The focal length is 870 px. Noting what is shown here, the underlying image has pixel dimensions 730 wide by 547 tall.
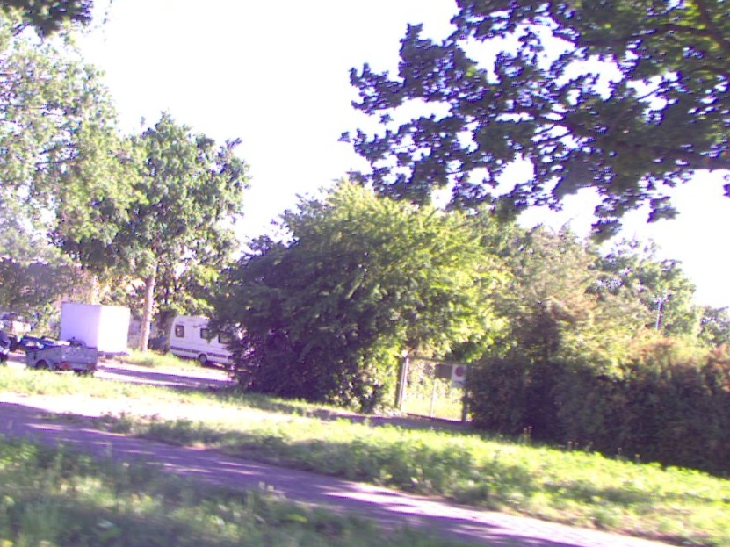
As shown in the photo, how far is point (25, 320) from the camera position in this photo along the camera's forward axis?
41.7 metres

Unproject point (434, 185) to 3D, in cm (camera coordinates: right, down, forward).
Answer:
(90, -113, 1233)

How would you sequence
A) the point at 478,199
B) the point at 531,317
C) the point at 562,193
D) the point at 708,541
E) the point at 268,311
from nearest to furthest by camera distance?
1. the point at 708,541
2. the point at 478,199
3. the point at 562,193
4. the point at 531,317
5. the point at 268,311

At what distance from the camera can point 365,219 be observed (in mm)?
22175

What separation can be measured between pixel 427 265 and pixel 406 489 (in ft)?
39.0

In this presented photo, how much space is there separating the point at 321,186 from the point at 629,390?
29.3 ft

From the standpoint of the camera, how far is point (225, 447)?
32.1 ft

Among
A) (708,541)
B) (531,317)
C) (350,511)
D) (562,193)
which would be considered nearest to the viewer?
(350,511)

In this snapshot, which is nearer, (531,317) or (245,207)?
(531,317)

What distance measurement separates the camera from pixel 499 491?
8.98m

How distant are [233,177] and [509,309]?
73.6 feet

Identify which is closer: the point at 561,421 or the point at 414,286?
the point at 561,421

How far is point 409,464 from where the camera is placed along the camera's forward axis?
10212mm

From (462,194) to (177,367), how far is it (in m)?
28.5

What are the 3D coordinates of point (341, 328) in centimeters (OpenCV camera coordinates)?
(-60, 129, 2116)

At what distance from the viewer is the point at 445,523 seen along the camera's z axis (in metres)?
7.39

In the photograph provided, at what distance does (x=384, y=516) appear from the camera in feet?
24.1

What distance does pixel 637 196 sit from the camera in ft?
34.4

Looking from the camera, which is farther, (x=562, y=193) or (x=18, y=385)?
(x=18, y=385)

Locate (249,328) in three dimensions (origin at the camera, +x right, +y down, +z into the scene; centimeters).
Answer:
(-294, 134, 2196)

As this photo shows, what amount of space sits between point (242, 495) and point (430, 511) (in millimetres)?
2028

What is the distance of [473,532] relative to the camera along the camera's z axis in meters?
7.27

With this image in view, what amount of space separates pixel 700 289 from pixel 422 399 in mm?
40718
